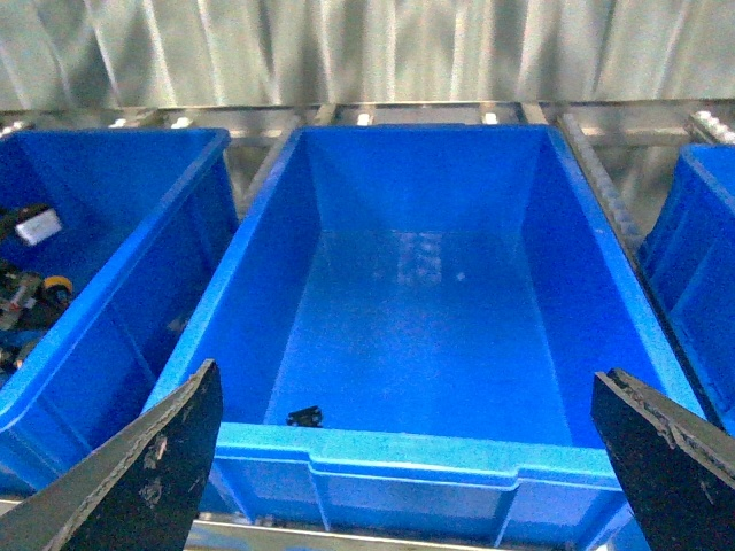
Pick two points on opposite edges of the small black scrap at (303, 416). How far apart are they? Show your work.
Physical size: about 3.6 cm
Edges: (287, 416), (322, 416)
Apparent size = 322 - 287 = 35 px
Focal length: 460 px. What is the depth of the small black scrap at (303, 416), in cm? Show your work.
Depth = focal length * physical size / apparent size = 460 * 3.6 / 35 = 47.3 cm
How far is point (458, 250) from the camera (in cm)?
72.0
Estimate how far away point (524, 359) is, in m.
0.538
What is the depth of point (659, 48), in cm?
99.8
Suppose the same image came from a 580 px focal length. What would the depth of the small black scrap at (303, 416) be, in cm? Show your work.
Depth = focal length * physical size / apparent size = 580 * 3.6 / 35 = 59.7 cm
